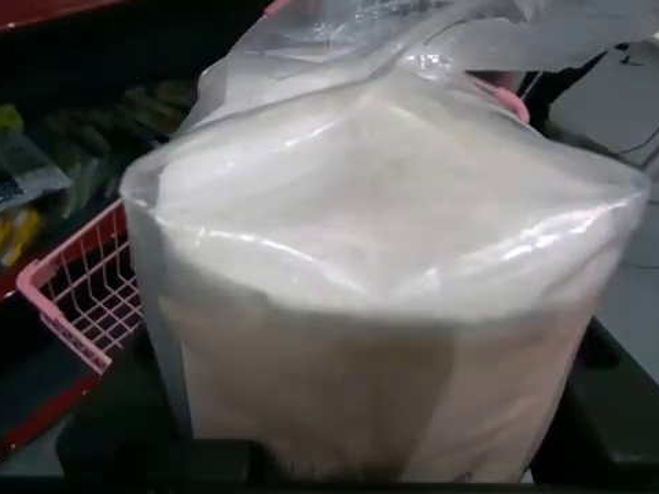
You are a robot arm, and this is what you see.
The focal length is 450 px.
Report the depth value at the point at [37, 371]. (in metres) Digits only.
1.023
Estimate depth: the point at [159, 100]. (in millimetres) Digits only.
991
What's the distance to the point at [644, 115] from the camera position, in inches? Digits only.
85.7
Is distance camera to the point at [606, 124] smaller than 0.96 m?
No
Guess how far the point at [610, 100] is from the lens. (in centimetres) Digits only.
218.6
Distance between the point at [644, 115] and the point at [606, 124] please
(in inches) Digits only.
11.2
